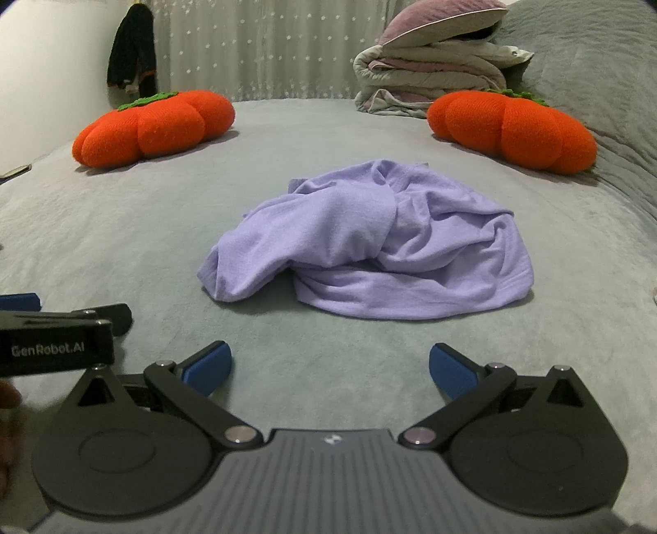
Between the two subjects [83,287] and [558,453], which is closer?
[558,453]

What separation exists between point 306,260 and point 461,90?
0.94 m

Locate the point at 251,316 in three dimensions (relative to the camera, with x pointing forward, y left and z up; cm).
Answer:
(16.7, 4.4, -2.5)

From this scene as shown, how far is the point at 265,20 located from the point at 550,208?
243.6 cm

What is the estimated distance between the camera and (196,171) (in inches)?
14.93

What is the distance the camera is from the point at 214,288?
175 millimetres

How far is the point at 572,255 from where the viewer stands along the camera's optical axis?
0.23 m

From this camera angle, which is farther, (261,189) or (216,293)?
(261,189)

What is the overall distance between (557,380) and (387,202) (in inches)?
5.32

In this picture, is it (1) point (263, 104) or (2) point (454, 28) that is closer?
(2) point (454, 28)

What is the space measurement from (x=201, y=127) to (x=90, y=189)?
0.23 meters

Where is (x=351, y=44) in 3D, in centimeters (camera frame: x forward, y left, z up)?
(183.1, -15.8, 171.9)

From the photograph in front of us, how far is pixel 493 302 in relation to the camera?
6.87 inches

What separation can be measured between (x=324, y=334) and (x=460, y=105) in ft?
1.69

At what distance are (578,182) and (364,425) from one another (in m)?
0.57

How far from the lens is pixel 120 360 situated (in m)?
0.13

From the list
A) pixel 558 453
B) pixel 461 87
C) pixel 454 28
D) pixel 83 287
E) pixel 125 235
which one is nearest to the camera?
pixel 558 453

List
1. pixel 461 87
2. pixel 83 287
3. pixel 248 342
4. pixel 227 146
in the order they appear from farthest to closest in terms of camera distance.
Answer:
pixel 461 87 → pixel 227 146 → pixel 83 287 → pixel 248 342

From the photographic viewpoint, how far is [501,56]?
27.66 inches

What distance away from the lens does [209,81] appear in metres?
2.00

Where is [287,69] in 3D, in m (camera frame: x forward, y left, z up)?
(1.948, 0.327, 1.551)

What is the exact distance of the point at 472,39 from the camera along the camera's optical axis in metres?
0.67

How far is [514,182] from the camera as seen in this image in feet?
1.23
